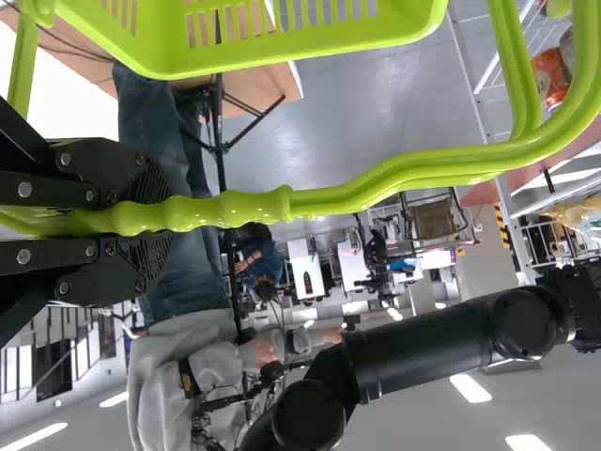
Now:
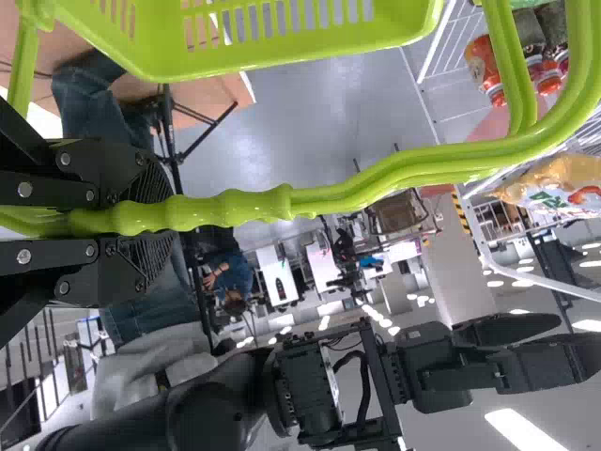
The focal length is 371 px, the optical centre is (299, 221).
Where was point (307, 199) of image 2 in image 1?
moved
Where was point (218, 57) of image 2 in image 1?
moved
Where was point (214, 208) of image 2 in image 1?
moved
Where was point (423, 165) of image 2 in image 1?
moved
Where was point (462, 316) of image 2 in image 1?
hidden
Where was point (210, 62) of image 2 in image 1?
moved
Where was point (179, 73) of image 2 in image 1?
moved
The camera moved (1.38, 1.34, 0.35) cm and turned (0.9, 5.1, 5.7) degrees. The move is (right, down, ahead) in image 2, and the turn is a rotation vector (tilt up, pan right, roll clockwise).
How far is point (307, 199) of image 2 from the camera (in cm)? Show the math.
Match in image 1: it moved, so can't triangulate
Estimated depth ≈ 14.7 cm
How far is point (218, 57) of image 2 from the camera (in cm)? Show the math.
Match in image 1: it moved, so can't triangulate
Estimated depth ≈ 31.6 cm
